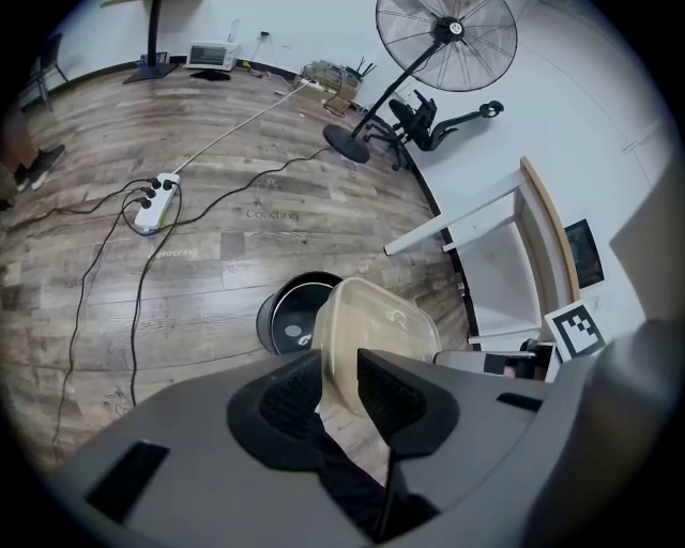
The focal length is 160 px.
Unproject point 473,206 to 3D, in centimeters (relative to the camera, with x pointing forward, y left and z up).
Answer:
(52.9, -52.7, 26.1)

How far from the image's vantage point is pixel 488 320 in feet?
4.20

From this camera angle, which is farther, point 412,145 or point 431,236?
point 412,145

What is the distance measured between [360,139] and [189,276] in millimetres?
1567

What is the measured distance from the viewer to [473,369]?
0.13 meters

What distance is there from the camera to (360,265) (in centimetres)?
80.3

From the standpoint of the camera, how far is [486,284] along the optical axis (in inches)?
51.12

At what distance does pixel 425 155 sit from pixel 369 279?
6.118 ft

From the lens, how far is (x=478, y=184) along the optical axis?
125.0 centimetres

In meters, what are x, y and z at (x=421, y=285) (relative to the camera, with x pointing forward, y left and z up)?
(1.071, -0.548, -0.100)

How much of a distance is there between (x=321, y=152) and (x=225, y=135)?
1.899ft

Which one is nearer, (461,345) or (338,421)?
(338,421)

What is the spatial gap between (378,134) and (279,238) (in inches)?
73.68

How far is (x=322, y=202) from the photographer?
2.599ft

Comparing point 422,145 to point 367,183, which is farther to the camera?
point 422,145

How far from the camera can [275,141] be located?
2.458 feet

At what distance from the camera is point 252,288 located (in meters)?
0.52

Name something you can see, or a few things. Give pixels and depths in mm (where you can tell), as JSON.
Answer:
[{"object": "office chair", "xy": [428, 115]}, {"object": "bin", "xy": [291, 316], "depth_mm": 537}, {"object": "standing fan", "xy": [448, 37]}]
